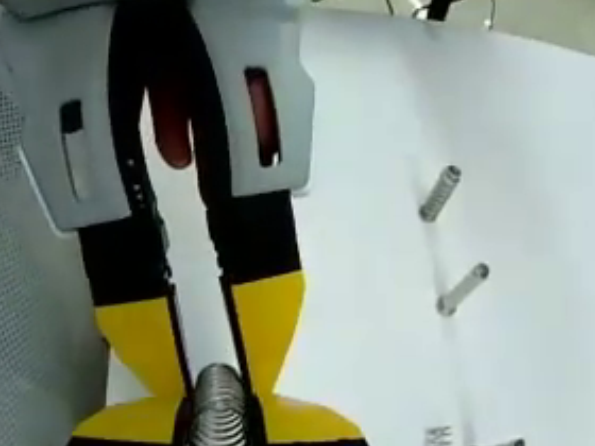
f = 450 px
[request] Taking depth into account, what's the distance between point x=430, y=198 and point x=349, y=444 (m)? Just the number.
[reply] 0.287
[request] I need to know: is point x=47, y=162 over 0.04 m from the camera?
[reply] yes
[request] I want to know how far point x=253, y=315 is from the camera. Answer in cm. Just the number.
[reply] 12.3
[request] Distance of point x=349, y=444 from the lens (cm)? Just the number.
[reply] 8.5
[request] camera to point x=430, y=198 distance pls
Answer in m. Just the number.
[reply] 0.348
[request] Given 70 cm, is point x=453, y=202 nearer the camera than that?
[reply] yes
